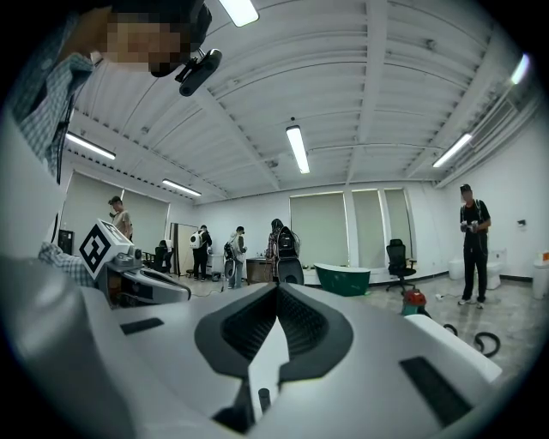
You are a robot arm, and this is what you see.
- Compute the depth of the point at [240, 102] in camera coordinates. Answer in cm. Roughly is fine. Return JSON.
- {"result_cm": 136}
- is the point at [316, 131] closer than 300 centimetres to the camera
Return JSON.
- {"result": true}
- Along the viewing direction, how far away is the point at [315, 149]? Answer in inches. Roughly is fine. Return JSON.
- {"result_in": 80}
